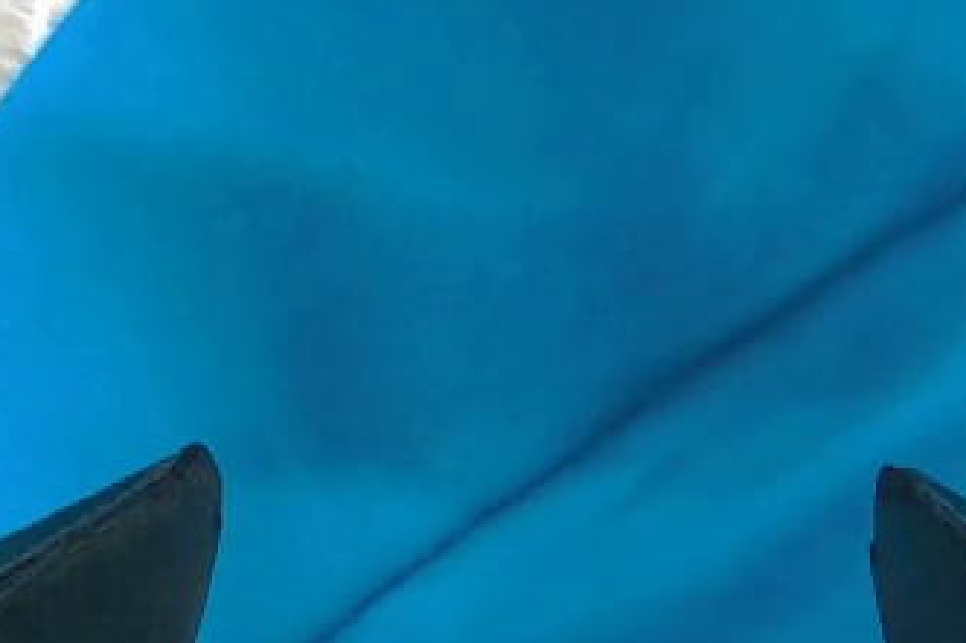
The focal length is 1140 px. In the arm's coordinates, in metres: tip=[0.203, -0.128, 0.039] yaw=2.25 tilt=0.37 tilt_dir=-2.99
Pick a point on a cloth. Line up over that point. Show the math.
Cloth: at (670, 88)
Where the gripper would land: (510, 355)
Error right in the picture: about 0.023 m
Error up in the picture: about 0.042 m
Picture right, in the arm's axes = (cos(yaw), sin(yaw)) = (cos(2.25), sin(2.25)) = (-0.628, 0.778)
Picture up, in the arm's axes = (-sin(yaw), cos(yaw)) = (-0.778, -0.628)
Move = error right * picture right + error up * picture up = 0.023 * (-0.628, 0.778) + 0.042 * (-0.778, -0.628) = (-0.047, -0.008) m
New position = tip + move = (0.203, -0.128) + (-0.047, -0.008) = (0.156, -0.136) m
Distance to move = sqrt((-0.047)^2 + (-0.008)^2) = 0.048 m
Lined up before moving (within 0.02 m)? 0.048 >= 0.02, so no
